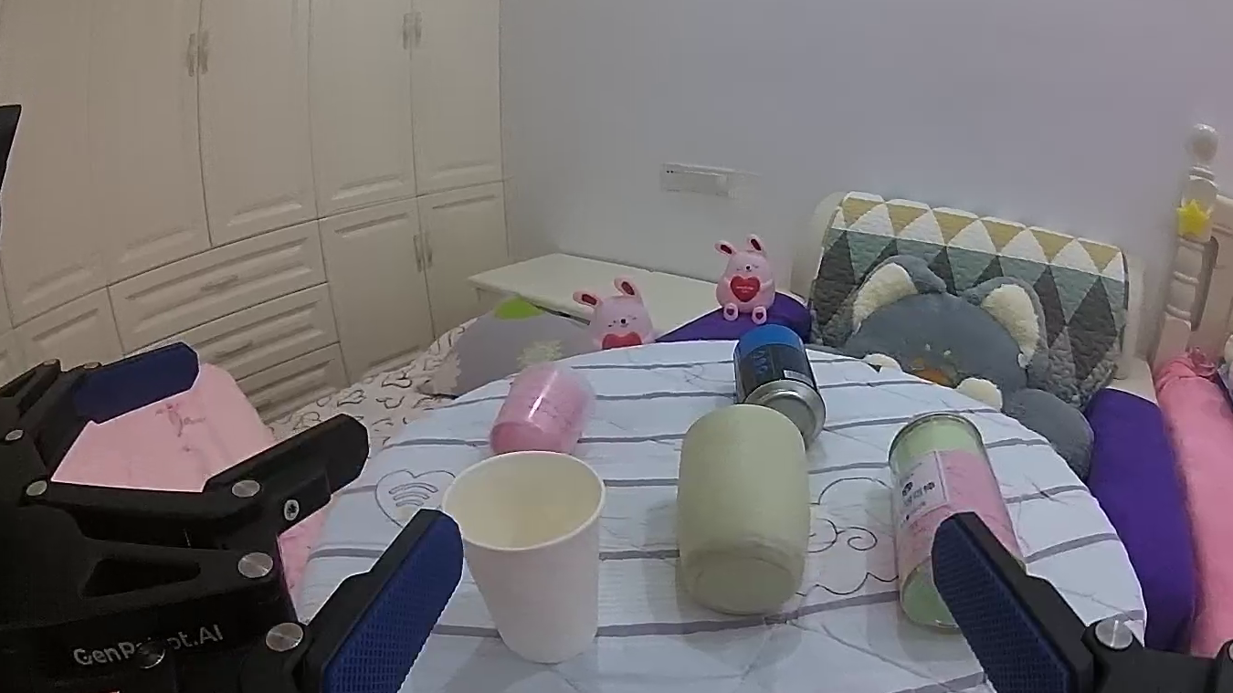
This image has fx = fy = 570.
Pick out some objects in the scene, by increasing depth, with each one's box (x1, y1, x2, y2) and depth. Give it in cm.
white paper cup: [442, 451, 605, 664]; 26.3 cm
pink and green can: [889, 413, 1022, 632]; 29.0 cm
pink cup: [490, 363, 595, 454]; 37.6 cm
black and blue can: [735, 323, 826, 446]; 41.4 cm
pink rabbit toy: [574, 278, 657, 350]; 81.0 cm
gray plush toy: [823, 256, 1093, 478]; 87.7 cm
triangle patterned cushion: [810, 193, 1129, 408]; 88.0 cm
pink rabbit toy: [716, 236, 775, 324]; 106.5 cm

